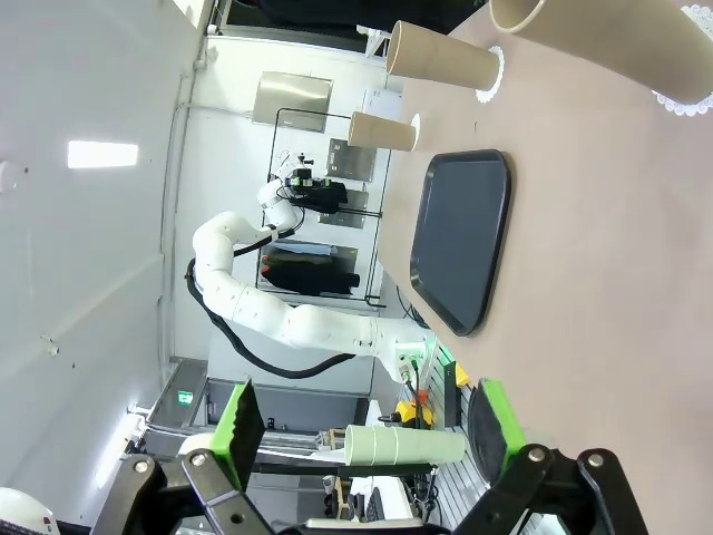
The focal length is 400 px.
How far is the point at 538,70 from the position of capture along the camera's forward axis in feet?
1.380

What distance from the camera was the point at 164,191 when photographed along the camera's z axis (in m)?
3.622

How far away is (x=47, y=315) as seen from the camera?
183.7 cm

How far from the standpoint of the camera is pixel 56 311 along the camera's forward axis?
76.43 inches

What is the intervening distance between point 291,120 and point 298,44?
879 millimetres

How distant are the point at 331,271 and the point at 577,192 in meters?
3.966

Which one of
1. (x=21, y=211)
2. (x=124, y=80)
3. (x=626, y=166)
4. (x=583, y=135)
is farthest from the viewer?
(x=124, y=80)

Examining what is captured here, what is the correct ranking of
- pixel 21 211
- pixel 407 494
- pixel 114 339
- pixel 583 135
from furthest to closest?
pixel 114 339 > pixel 21 211 > pixel 407 494 > pixel 583 135

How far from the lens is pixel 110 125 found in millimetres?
2285

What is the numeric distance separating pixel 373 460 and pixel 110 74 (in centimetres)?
275.5

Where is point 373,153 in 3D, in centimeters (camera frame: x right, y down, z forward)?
(10.6, -133.0, 420.0)

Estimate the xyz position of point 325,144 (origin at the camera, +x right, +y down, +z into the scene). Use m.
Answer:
(-0.400, -1.402, 4.099)

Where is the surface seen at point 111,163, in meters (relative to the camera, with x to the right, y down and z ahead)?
(-1.806, -0.818, 2.435)

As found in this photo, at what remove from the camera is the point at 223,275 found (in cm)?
104.5

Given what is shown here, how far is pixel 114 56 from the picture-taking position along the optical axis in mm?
2038

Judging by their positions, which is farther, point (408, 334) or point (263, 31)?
point (263, 31)

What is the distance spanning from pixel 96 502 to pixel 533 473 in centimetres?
357.5

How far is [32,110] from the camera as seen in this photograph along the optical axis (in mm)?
1397

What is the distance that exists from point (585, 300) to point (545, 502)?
28.9cm

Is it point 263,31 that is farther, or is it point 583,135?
point 263,31

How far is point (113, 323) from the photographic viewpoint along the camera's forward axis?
2787 millimetres

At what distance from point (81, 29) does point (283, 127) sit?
99.96 inches

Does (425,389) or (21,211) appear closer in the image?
(425,389)
